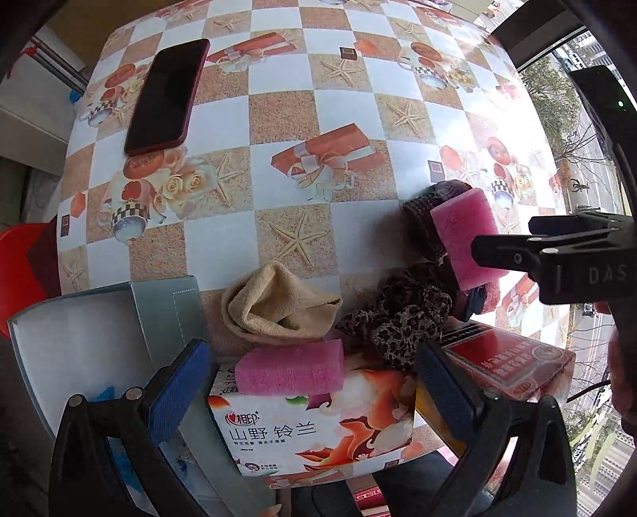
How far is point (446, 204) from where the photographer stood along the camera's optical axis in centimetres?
14.8

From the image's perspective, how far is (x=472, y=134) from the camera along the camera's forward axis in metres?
0.220

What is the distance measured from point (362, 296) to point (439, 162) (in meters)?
0.164

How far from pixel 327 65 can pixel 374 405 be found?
325 mm

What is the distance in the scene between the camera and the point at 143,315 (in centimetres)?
10.3

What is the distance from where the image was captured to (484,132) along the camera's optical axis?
22.2 centimetres

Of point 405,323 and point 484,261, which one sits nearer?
point 484,261

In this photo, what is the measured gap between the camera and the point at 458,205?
0.143 m

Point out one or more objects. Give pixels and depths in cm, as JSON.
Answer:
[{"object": "beige cloth", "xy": [279, 306], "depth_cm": 14.5}, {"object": "pink sponge", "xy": [290, 370], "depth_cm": 13.9}, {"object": "phone", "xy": [167, 95], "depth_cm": 17.2}, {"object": "leopard scrunchie", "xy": [398, 318], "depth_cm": 16.5}, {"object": "tissue box", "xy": [318, 429], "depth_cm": 14.7}, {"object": "bench", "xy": [279, 119], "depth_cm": 19.7}]

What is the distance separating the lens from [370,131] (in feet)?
0.677

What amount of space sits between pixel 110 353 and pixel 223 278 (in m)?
0.162

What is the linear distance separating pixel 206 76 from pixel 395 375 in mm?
335

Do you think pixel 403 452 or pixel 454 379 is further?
pixel 403 452

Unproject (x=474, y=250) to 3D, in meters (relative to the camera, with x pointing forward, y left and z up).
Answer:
(0.120, -0.095, 0.012)

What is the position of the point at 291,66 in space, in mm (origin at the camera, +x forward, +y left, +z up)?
(193, 23, 220)

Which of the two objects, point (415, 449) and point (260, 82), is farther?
point (415, 449)

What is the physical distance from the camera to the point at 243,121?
19.3cm

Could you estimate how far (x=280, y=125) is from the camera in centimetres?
19.7
